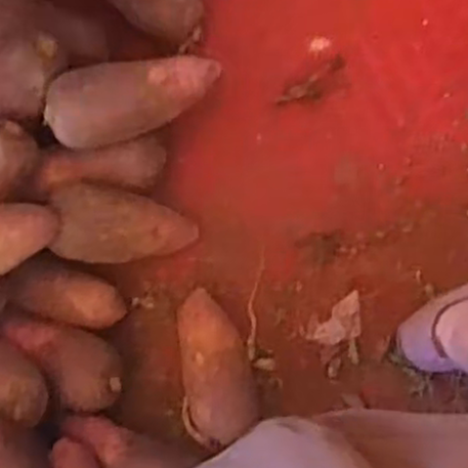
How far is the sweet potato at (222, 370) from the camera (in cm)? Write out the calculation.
Endpoints: (202, 288), (218, 451)
Real size: about 17.4 cm
Size in the image = sqrt((218 - 202)^2 + (451 - 288)^2) = 164 px
Focal length: about 760 px
Distance from the camera = focal length * real size / size in the image = 760 * 17.4 / 164 = 80.6 cm
